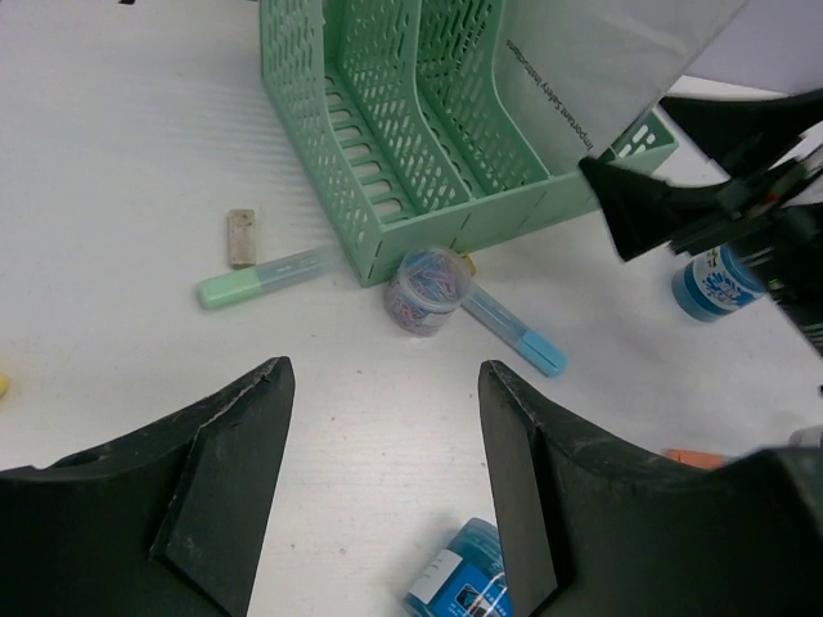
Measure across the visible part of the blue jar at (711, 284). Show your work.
Real span ≈ 6.1 cm
Endpoints: (691, 260), (733, 311)
Apparent span = √((733 − 691)² + (311 − 260)²) = 66 px
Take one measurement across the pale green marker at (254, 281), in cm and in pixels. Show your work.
Real span ≈ 12.2 cm
Endpoints: (200, 297), (341, 257)
Apparent span = √((341 − 200)² + (297 − 257)²) = 147 px
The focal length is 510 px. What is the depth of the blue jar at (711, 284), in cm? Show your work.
Depth = focal length × real span / apparent span = 510 × 6.1 / 66 = 47.1 cm
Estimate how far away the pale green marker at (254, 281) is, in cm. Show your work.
Depth = focal length × real span / apparent span = 510 × 12.2 / 147 = 42.3 cm
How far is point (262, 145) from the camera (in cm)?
47.9
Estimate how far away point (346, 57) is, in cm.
50.6
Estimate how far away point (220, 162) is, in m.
0.460
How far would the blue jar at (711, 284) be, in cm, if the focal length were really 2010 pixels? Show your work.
Depth = focal length × real span / apparent span = 2010 × 6.1 / 66 = 185.8 cm
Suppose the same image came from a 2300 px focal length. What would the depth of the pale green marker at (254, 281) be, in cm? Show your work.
Depth = focal length × real span / apparent span = 2300 × 12.2 / 147 = 190.9 cm
